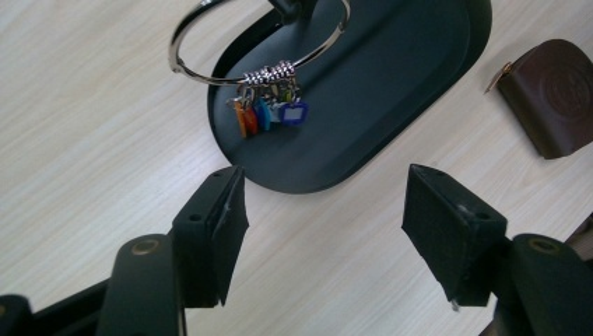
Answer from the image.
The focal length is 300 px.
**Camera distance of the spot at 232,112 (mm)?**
277

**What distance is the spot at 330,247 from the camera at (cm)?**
28.1

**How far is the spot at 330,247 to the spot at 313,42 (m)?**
0.193

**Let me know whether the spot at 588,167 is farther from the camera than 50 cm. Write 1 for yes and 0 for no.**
0

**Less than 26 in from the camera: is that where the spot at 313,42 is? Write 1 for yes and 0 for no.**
1

